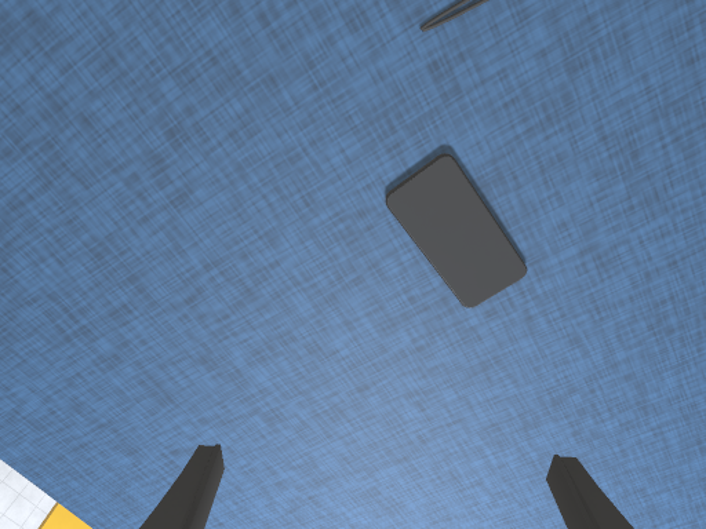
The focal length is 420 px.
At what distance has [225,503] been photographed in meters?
0.579

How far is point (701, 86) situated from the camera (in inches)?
13.93

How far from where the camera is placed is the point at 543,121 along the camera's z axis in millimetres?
367

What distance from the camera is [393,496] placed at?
0.570 m

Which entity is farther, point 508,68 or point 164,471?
point 164,471

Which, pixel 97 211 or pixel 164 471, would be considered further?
pixel 164 471

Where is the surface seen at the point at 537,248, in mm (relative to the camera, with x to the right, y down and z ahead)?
(183, -16, 417)

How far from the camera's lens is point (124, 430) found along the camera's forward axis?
0.524 meters

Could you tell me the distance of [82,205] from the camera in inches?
15.85

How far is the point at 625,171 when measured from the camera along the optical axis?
1.260 ft

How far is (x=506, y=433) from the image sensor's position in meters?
0.520

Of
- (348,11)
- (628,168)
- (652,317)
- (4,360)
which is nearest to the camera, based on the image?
(348,11)

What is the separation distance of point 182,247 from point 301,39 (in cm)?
22.4

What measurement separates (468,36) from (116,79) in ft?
0.968

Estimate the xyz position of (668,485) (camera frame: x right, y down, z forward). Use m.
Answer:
(0.417, 0.293, 0.556)

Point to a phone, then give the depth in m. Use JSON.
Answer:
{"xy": [455, 232], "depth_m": 0.401}

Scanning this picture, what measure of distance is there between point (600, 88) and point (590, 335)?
10.00 inches

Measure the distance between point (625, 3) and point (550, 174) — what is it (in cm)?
13.8
